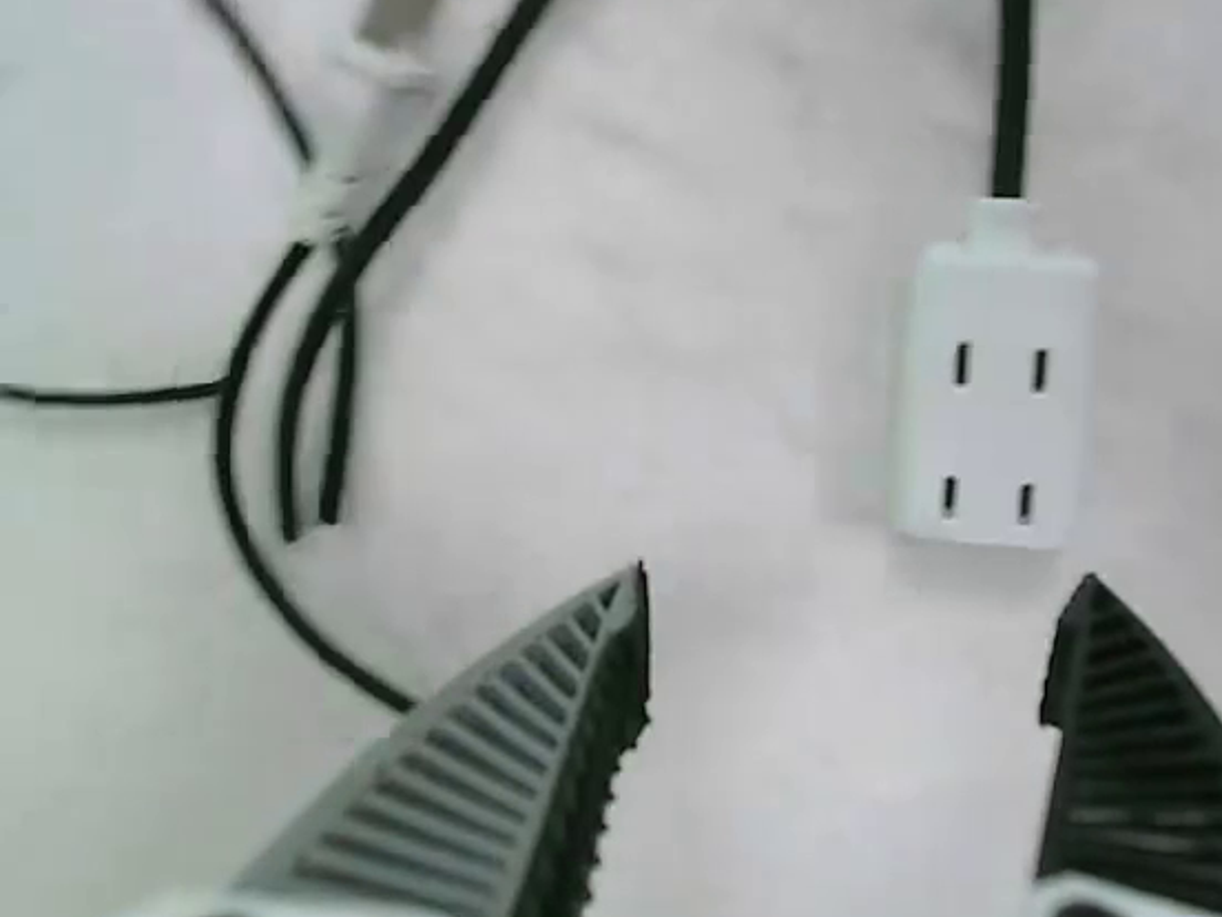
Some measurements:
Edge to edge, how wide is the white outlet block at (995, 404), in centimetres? 3.3 cm
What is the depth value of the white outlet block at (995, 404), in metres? 0.178 m
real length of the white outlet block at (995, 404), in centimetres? 6.1 cm
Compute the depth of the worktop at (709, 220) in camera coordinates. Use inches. 7.2 in
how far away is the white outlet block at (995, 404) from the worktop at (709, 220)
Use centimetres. 6.1 cm
